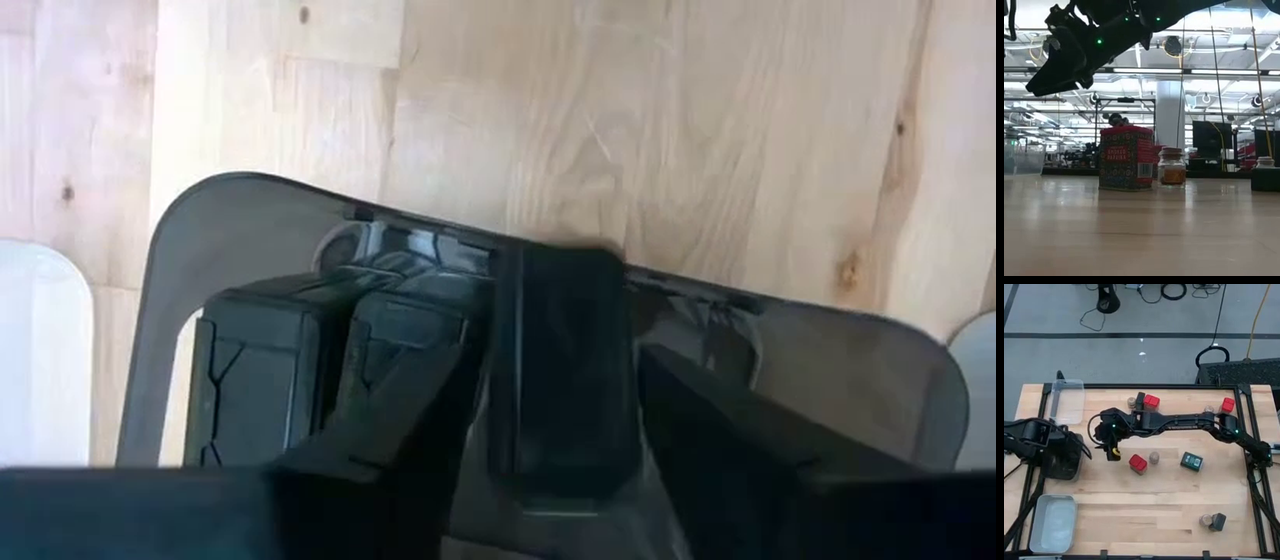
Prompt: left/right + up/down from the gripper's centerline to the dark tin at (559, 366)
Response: right: 0.1 cm; up: 0.8 cm

